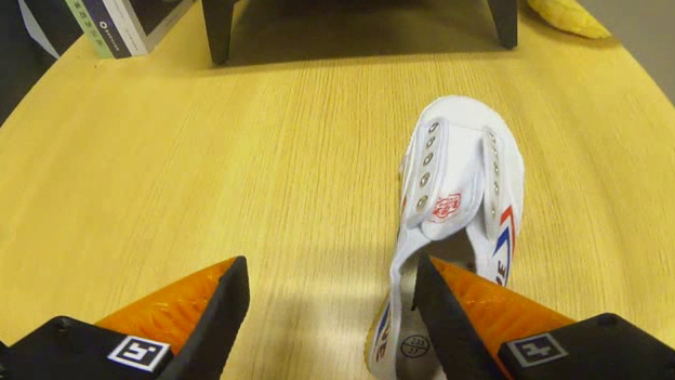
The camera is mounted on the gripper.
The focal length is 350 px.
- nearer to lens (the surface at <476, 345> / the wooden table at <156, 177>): the surface at <476, 345>
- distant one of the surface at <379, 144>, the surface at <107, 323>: the surface at <379, 144>
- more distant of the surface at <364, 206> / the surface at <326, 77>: the surface at <326, 77>
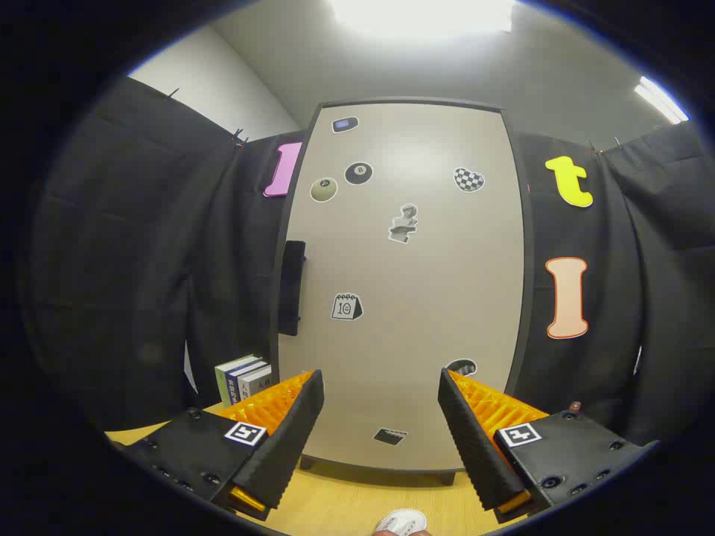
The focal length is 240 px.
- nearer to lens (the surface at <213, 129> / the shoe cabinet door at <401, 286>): the shoe cabinet door at <401, 286>
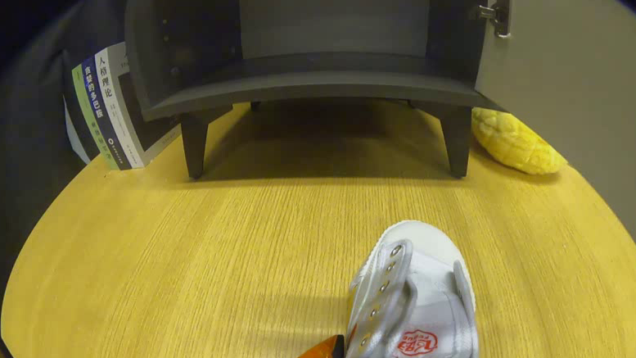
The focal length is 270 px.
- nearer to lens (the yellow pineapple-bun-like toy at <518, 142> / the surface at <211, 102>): the surface at <211, 102>
